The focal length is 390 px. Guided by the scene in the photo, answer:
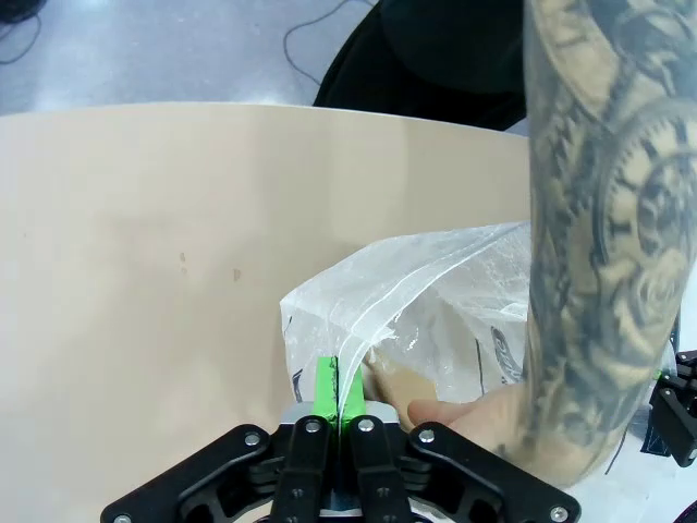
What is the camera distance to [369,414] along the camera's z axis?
11.4 cm

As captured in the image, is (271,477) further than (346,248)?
No

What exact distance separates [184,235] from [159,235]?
27mm

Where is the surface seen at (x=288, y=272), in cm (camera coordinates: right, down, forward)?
(-5.6, 0.3, 42.2)

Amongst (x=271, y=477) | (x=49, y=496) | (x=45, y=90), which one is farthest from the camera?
(x=45, y=90)

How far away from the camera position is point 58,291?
13.44 inches

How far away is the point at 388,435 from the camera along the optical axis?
0.103 metres

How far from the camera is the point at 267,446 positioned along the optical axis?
0.319ft

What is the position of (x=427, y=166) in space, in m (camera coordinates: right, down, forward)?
(0.112, -0.133, 0.486)

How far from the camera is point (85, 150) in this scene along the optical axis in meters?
0.354

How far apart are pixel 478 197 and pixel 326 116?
231 mm

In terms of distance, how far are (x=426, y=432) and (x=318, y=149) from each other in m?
0.387

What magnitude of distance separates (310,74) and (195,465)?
1509 millimetres

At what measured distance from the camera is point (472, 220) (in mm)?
504

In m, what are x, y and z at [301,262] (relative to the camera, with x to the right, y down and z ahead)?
(-0.042, -0.009, 0.427)

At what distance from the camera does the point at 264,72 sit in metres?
1.317

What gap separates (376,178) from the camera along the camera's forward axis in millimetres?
461

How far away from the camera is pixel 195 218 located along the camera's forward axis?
0.393 meters

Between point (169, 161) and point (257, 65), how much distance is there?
3.712 feet

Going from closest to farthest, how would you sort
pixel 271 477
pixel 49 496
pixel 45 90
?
1. pixel 271 477
2. pixel 49 496
3. pixel 45 90

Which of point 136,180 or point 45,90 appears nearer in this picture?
point 136,180

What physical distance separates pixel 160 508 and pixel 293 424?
0.152 feet

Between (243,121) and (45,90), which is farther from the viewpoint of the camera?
(45,90)
